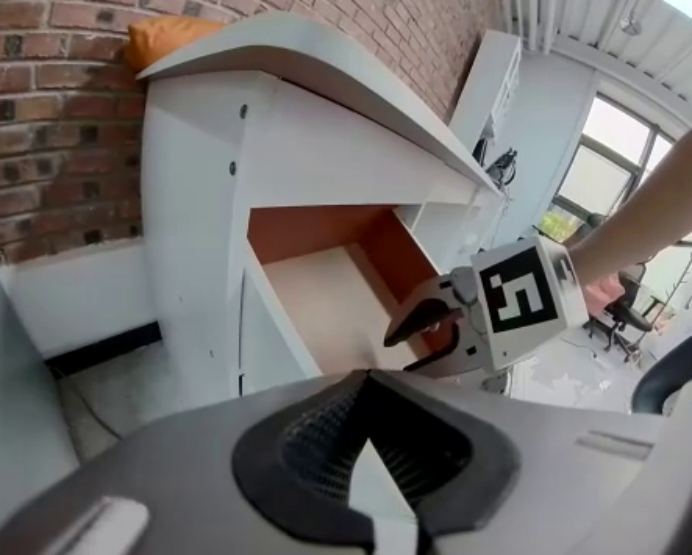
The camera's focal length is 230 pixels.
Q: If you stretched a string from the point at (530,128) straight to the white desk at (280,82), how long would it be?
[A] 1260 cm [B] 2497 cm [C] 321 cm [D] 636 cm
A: C
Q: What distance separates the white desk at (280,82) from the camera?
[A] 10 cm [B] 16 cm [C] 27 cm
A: A
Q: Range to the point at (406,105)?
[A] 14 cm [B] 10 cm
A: B
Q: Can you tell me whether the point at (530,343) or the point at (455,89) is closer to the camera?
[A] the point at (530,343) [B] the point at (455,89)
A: A
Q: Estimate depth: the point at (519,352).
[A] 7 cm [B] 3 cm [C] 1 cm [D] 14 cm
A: D
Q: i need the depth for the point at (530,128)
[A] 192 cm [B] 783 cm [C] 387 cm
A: A
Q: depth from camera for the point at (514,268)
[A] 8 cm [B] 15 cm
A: B
